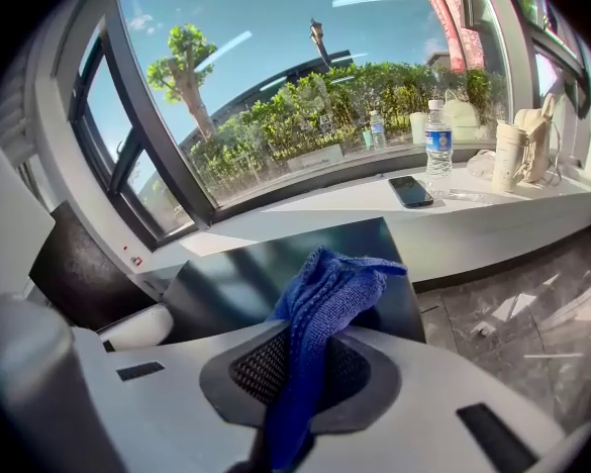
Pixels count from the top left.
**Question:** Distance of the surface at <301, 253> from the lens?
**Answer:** 0.19m from the camera.

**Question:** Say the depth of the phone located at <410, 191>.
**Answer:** Close to 0.35m.

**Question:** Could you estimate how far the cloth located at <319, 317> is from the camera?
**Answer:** The cloth located at <319, 317> sits about 0.07m away.

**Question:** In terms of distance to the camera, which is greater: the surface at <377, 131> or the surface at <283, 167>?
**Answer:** The surface at <283, 167> is the more distant one.

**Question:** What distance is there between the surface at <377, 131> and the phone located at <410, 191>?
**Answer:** About 0.35m apart.

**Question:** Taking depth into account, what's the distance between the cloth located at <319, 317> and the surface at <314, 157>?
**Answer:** Just about 0.69m.

